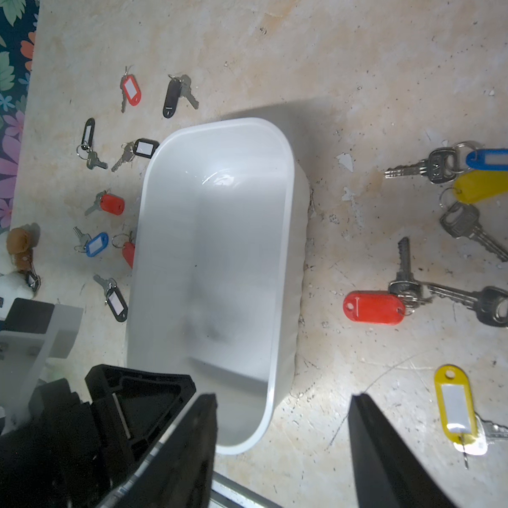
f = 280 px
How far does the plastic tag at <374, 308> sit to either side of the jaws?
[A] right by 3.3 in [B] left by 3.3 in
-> A
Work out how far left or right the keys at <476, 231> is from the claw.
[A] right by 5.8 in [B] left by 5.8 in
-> A
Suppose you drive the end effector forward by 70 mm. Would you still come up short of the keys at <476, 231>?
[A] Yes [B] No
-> A
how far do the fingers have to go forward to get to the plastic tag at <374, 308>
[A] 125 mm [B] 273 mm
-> A
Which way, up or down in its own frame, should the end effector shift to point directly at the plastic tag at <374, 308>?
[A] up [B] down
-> B
